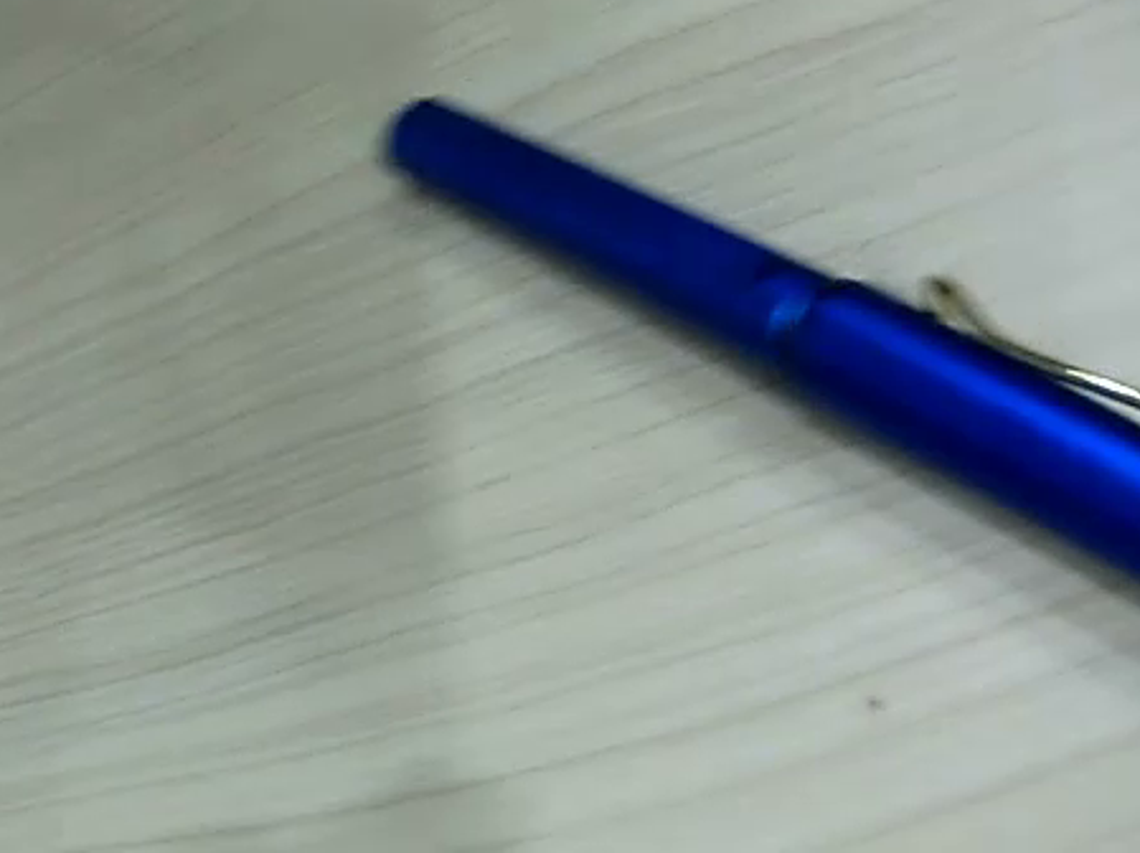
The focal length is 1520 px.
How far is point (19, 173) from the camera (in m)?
0.26
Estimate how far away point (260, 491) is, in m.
0.19
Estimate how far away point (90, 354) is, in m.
0.22
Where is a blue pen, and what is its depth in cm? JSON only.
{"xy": [940, 394], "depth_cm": 14.3}
